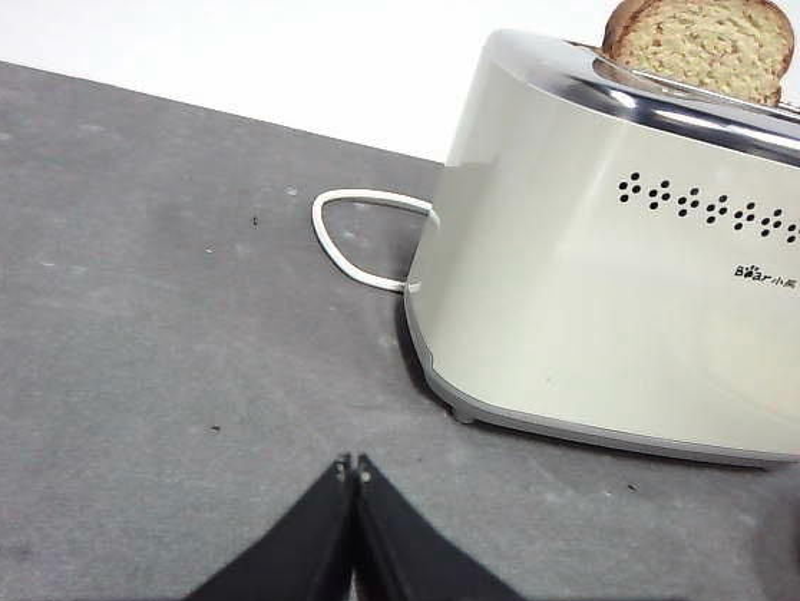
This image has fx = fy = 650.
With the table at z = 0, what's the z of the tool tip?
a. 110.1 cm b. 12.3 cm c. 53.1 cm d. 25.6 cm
b. 12.3 cm
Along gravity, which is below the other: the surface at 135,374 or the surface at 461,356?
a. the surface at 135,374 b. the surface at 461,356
a. the surface at 135,374
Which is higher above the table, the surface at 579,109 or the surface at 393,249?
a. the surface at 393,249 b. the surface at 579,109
b. the surface at 579,109
